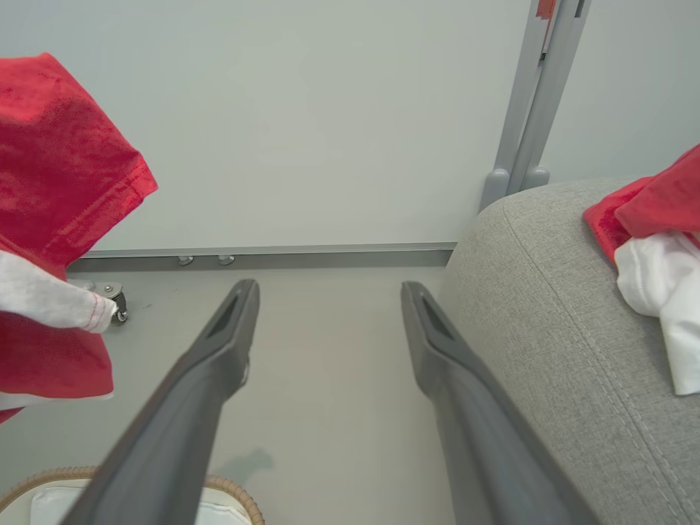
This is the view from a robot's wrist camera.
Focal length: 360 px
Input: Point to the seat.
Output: (550, 313)
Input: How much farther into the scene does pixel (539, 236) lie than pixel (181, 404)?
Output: 10.6 inches
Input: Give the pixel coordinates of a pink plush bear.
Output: I can't see the pink plush bear here.
